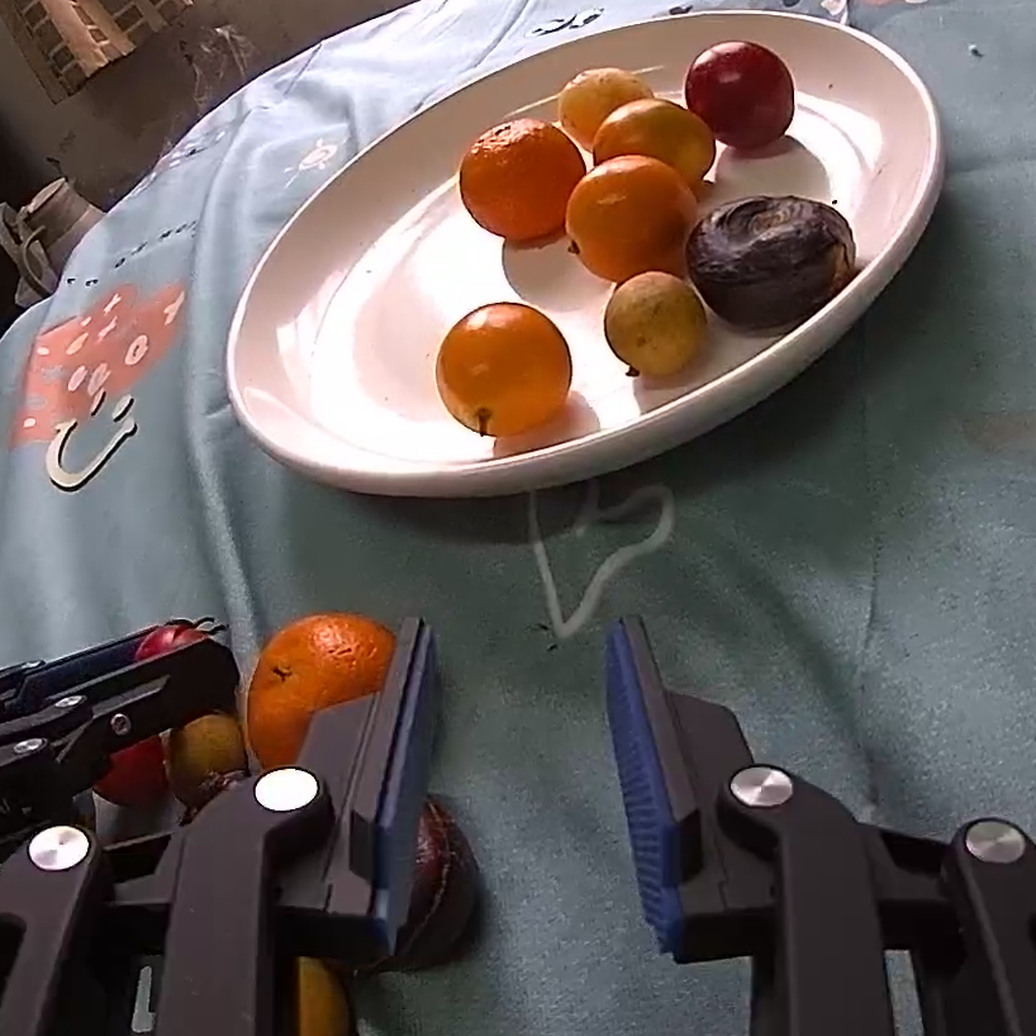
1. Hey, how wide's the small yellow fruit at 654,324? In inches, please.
1.0
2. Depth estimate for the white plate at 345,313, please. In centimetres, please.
29.7
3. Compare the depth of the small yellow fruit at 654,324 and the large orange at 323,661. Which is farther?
small yellow fruit
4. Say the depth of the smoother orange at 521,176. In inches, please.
10.2
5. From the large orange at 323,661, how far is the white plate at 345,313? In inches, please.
6.7
